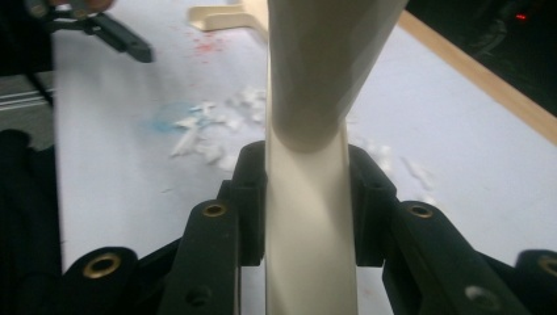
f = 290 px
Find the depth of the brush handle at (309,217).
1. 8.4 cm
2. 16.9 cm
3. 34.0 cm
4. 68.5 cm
1. 8.4 cm
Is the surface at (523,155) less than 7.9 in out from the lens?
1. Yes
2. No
2. No
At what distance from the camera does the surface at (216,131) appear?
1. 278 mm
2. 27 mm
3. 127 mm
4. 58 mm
1. 278 mm
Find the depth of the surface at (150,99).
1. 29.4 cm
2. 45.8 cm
1. 29.4 cm
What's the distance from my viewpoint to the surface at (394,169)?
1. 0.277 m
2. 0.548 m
1. 0.277 m
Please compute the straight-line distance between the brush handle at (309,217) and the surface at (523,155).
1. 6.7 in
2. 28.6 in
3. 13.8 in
3. 13.8 in
